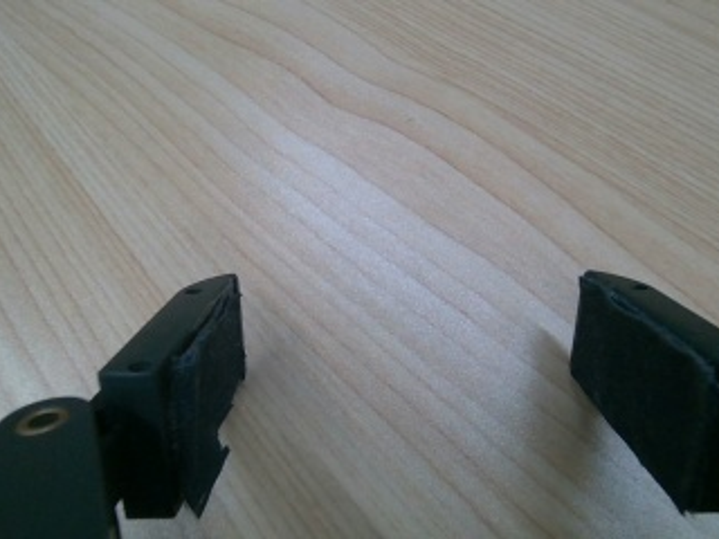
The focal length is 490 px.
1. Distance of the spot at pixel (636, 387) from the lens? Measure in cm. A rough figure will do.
About 7 centimetres.
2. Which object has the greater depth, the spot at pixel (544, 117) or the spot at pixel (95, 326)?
The spot at pixel (544, 117).
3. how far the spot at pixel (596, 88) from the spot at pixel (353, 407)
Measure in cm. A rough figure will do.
About 12 centimetres.
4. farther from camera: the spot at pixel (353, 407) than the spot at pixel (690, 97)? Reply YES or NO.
NO.
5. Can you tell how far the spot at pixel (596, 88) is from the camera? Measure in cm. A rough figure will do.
About 15 centimetres.
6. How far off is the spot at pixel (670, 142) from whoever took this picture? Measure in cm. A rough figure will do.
About 14 centimetres.
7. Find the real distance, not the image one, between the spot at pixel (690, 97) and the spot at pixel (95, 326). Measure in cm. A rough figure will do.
About 18 centimetres.
